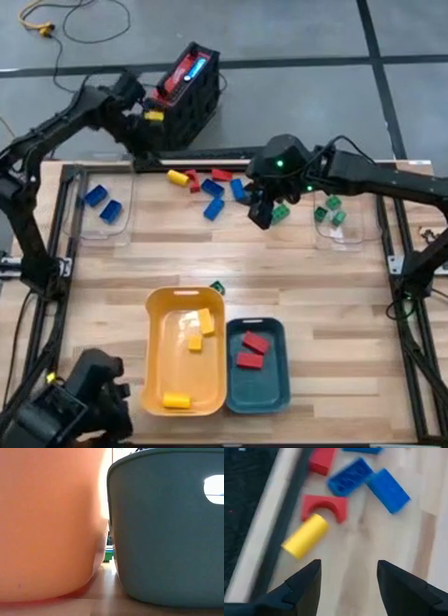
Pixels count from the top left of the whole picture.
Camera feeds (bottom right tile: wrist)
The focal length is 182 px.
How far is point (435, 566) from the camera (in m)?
0.289
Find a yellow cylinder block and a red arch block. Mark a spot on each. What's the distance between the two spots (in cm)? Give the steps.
Yellow cylinder block: pixel (304, 536), depth: about 22.9 cm
Red arch block: pixel (325, 499), depth: about 24.0 cm
Gap in the image plane: about 5.5 cm
Depth gap = 24.0 - 22.9 = 1.1 cm
Distance = sqrt(gap in the image plane^2 + depth gap^2) = sqrt(5.5^2 + 1.1^2) = 5.6 cm
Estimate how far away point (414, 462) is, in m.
0.310
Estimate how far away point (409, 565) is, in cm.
28.0
